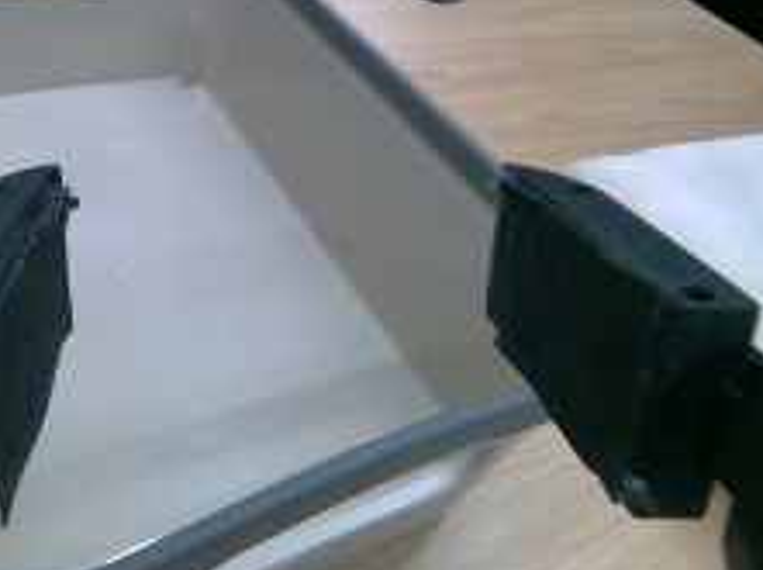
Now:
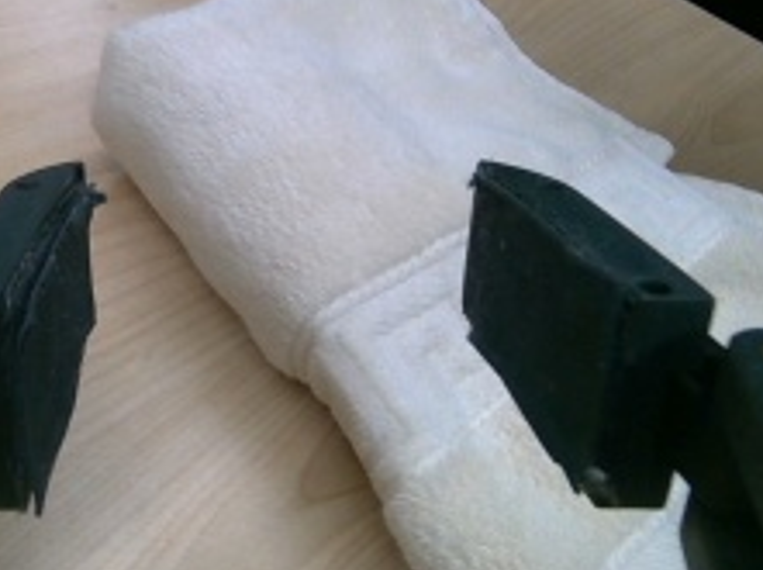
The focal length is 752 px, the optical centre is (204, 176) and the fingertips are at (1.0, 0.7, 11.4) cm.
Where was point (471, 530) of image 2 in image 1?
out of view
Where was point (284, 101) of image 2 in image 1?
[737, 245]
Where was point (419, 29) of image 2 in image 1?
out of view
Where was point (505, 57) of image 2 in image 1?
out of view
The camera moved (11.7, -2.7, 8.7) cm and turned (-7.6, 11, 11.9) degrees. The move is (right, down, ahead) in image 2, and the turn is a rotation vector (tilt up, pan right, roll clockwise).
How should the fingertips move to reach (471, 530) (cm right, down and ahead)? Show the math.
Match in image 1: out of view, so can't triangulate
Depth ≈ 17.0 cm
Right of the camera = (x − centre x) × depth / focal length = (471 − 204) × 17.0 / 752 = 6.0 cm
Down from the camera = (y − centre y) × depth / focal length = (530 − 176) × 17.0 / 752 = 8.0 cm
From the fingertips = (right, down, depth) − fingertips = (6.0, 8.0, 17.0) − (1.0, 0.7, 11.4) = (5.0, 7.3, 5.6) cm
Is that point where the fingertips would close? no
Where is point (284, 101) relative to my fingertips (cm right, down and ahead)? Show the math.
Match in image 1: (737, 245)
Lens distortion: small
Without the rotation = (737, 245) rotated by (7.6, -11, -11.9) degrees = (540, 57)
Disparity in x = 540 − 284 = 256 px
Pixels from centre = 540 − 204 = 336 px
Depth = (focal length × move right − pixels from centre × move ahead) / disparity = (752 × 11.7 − 336 × 8.7) / 256 = (8798.4 − 2923.2) / 256 = 5875.2 / 256 = 22.9 cm
Right of the camera = (x − centre x) × depth / focal length = (284 − 204) × 22.9 / 752 = 2.4 cm
Down from the camera = (y − centre y) × depth / focal length = (101 − 176) × 22.9 / 752 = -2.3 cm
From the fingertips = (right, down, depth) − fingertips = (2.4, -2.3, 22.9) − (1.0, 0.7, 11.4) = (1.4, -3.0, 11.5) cm
Is that point where the fingertips would close? no
